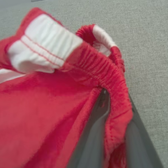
The z-distance from the camera to the spot at pixel <95, 14> is 0.207 meters.
The estimated depth of the spot at pixel <159, 70> from the camera is 0.137 meters.
Of the spot at pixel <165, 74> and the spot at pixel <2, 10>, the more distant from the viewpoint is the spot at pixel <2, 10>.
Measured from the camera, the closer of the spot at pixel <58, 0> and the spot at pixel <145, 95> is the spot at pixel <145, 95>.
Looking through the camera, the spot at pixel <158, 134> is about 0.112 meters away.
From the spot at pixel <145, 95> to the spot at pixel <2, 10> it is 0.314 meters.
